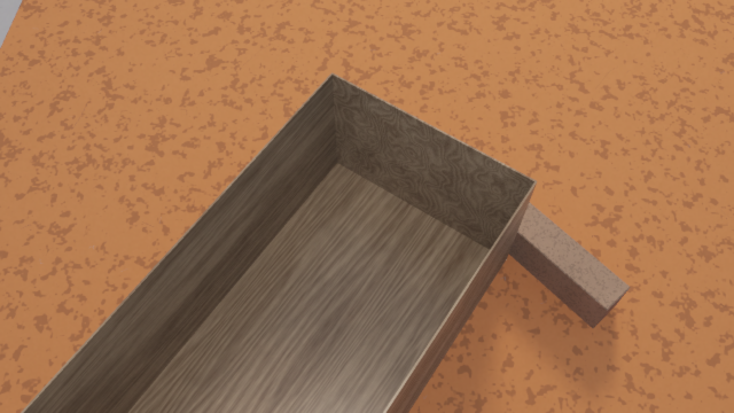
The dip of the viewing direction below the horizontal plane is 60°.
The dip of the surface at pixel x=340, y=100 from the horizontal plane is 90°.
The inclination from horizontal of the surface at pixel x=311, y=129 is 90°.
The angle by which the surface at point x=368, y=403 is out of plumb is 90°.
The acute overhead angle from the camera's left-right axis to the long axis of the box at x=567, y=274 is 48°.
